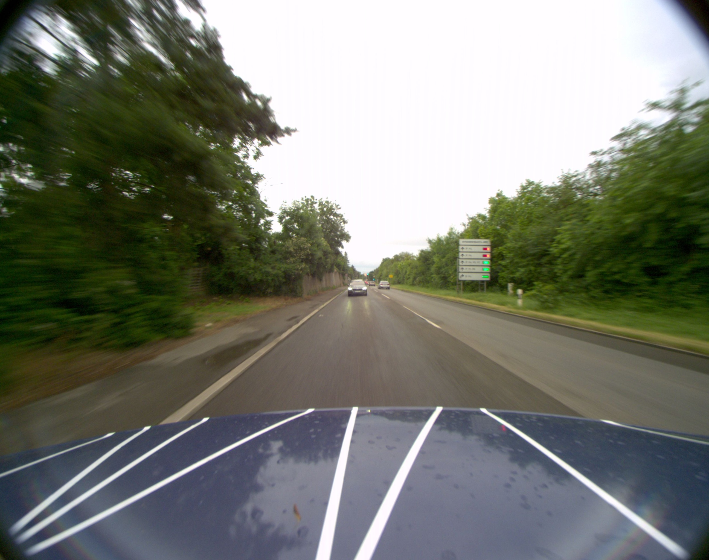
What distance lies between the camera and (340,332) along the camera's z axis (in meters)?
7.53

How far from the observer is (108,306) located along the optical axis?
4.71 m

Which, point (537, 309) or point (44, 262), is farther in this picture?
point (537, 309)

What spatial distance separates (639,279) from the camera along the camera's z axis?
9951mm

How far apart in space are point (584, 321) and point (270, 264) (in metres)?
15.3

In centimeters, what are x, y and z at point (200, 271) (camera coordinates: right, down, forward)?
(-859, -60, 1375)

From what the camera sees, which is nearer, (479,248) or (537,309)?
(537,309)

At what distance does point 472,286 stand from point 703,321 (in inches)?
655

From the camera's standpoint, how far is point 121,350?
4548 millimetres

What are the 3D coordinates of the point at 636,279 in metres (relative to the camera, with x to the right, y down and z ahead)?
(11.29, -0.14, 10.03)

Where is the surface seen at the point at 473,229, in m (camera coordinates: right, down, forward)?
(10.51, -4.77, 22.19)

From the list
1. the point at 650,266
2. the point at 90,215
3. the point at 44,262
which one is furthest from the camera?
the point at 650,266

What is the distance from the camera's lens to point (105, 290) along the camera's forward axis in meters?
4.09

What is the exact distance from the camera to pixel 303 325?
8.61m

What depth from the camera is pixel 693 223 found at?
8.87 metres

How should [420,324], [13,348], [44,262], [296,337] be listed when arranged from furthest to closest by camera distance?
1. [420,324]
2. [296,337]
3. [44,262]
4. [13,348]

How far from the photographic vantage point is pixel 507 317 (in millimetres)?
11088

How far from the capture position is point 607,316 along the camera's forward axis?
948 cm

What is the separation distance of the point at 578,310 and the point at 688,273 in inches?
136

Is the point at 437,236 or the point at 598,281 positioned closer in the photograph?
the point at 598,281

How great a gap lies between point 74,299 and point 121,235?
6.29 feet

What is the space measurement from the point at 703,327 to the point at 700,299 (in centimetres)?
244

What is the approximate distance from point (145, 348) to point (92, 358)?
0.70m
